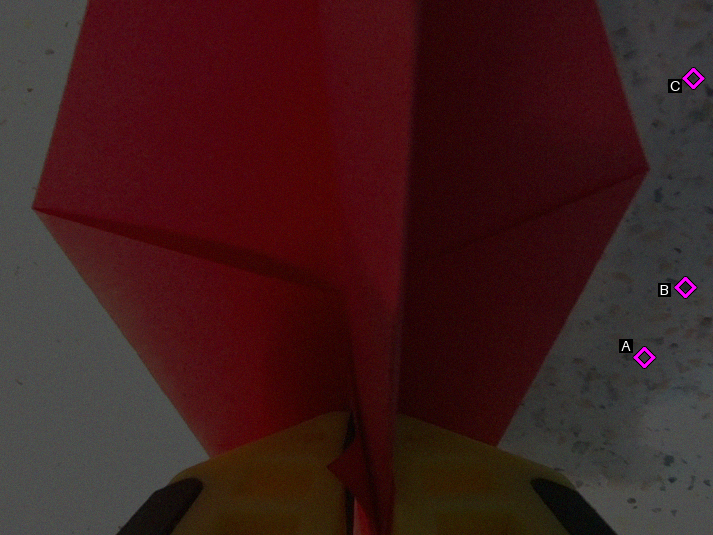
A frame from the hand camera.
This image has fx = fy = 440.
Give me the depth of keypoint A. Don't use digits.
nine centimetres
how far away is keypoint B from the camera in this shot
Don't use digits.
eight centimetres
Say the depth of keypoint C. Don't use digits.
seven centimetres
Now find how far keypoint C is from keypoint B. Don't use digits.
four centimetres
